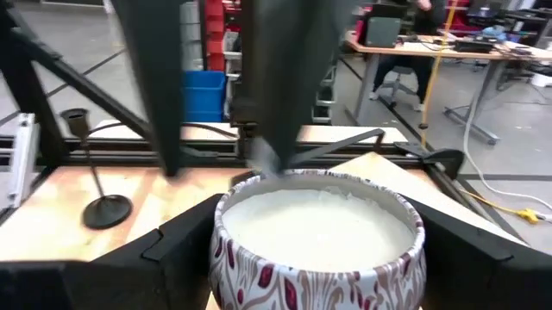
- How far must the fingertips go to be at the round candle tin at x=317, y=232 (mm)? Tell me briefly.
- Estimated at 24 millimetres.
